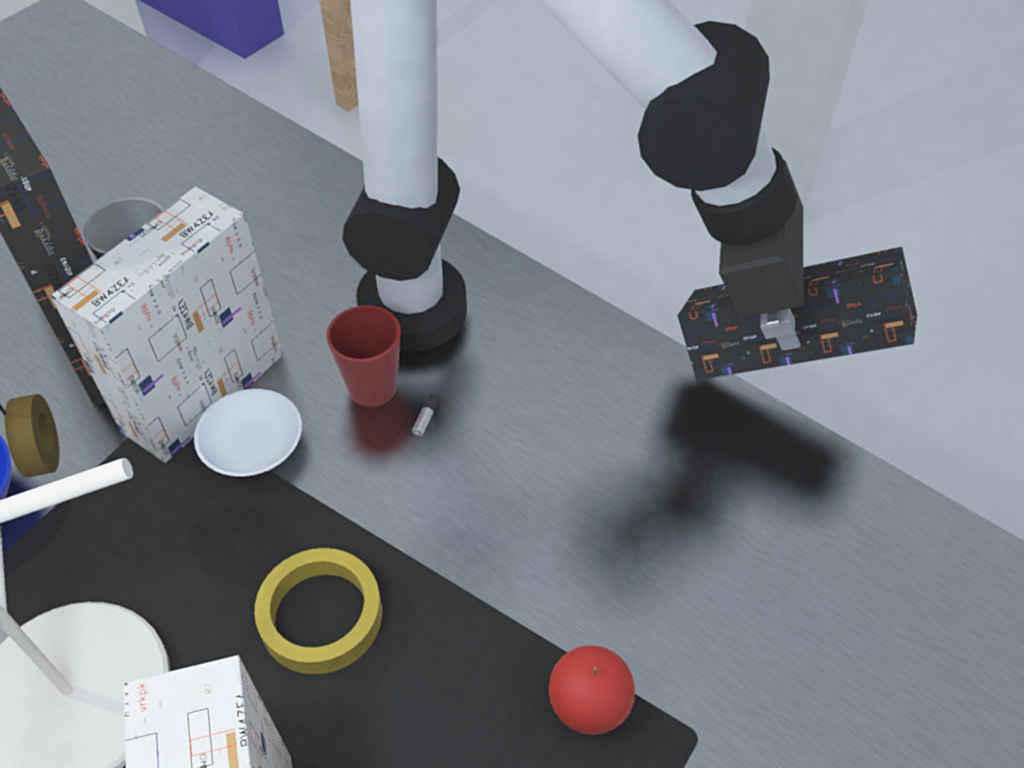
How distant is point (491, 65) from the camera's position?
2.36 metres

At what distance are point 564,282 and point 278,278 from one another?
300 millimetres

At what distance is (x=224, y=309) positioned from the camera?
3.003 ft

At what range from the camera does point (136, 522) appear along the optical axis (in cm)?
91.1

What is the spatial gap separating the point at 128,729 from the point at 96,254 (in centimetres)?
51.5

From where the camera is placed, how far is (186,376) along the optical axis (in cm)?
91.5

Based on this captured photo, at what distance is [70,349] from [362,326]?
258 mm

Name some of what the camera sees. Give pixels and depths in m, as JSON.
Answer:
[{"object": "cup", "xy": [364, 342], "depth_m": 0.988}, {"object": "box", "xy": [823, 327], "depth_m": 0.883}]

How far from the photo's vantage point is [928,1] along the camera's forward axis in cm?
252.1

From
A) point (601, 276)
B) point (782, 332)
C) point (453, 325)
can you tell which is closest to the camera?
point (782, 332)

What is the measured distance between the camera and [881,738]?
2.613 feet

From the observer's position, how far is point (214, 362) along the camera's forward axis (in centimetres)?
93.9

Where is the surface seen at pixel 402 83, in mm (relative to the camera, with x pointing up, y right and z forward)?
(232, -84, 801)

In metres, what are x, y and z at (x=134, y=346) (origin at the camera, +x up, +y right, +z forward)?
(0.030, -0.306, 0.840)

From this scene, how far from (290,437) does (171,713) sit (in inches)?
14.62

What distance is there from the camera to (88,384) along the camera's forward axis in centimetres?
96.3

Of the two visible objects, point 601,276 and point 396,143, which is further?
point 601,276

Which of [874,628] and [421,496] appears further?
[421,496]
